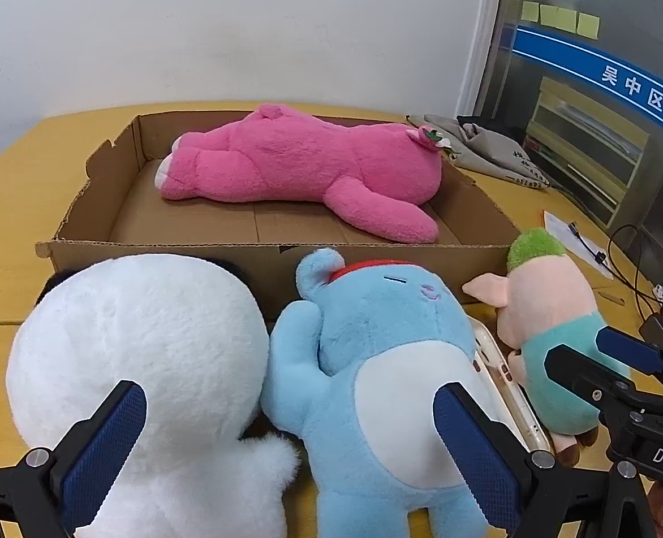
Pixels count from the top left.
which one closer to camera, point (486, 430) or point (211, 21)?
point (486, 430)
What's the distance to point (546, 44) from the camera position? Use cm. Just the number.
76.4
Depth to point (143, 292), please. Use cm. Just the number.
14.7
Tell me if point (26, 351) is beyond 30 cm from the camera.
No
How far into the scene is point (59, 286), counting from the camera? Use cm. Just the number.
14.8
How far back from the lens is point (360, 451)? Use cm. Just the number.
15.7
